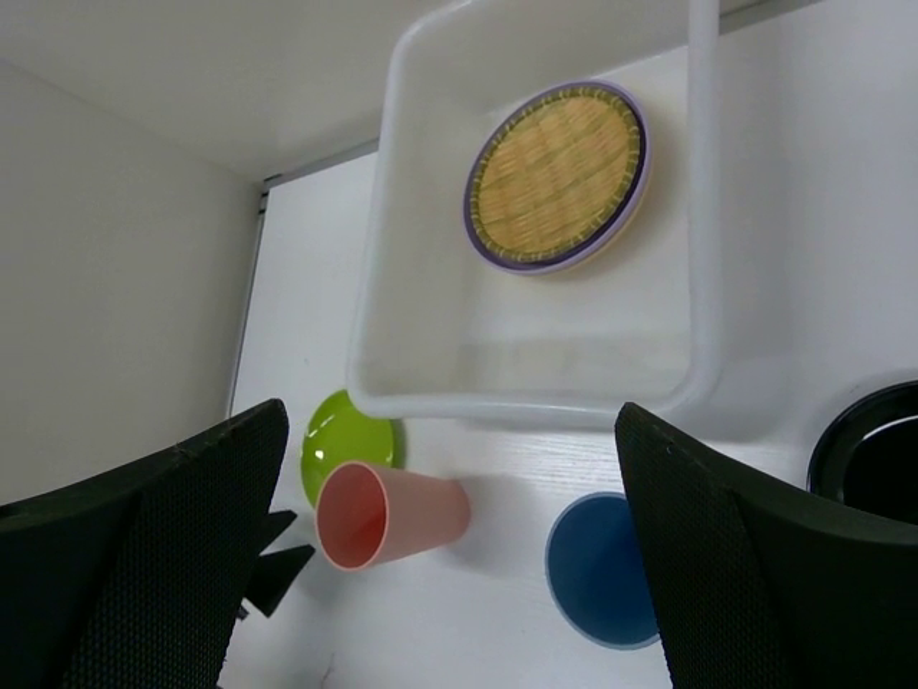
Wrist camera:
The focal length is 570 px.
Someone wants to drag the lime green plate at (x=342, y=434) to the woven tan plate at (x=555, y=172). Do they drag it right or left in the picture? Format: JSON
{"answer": "right"}
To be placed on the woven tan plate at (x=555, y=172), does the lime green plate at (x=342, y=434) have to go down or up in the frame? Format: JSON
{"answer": "up"}
